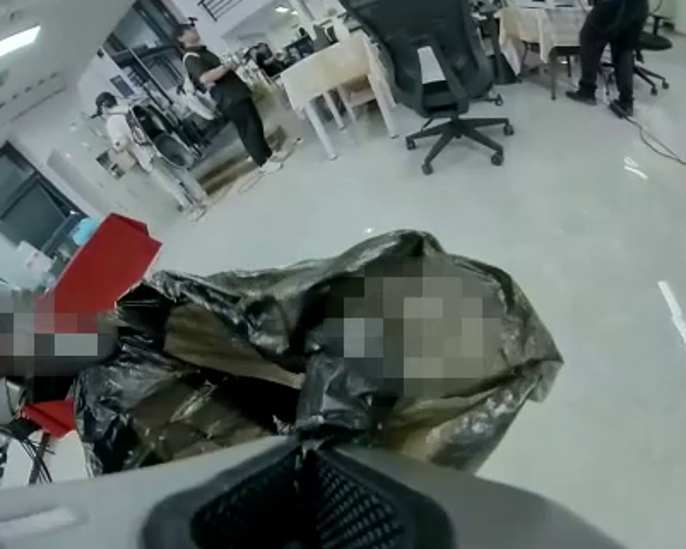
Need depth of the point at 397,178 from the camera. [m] Maybe 1.522m.
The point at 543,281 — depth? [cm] It's about 81.6cm away.
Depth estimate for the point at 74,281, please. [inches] Depth: 25.6in.
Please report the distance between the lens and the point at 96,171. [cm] Its depth is about 236.1cm.
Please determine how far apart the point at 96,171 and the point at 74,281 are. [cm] It's about 302.2cm.
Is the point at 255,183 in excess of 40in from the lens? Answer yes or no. yes
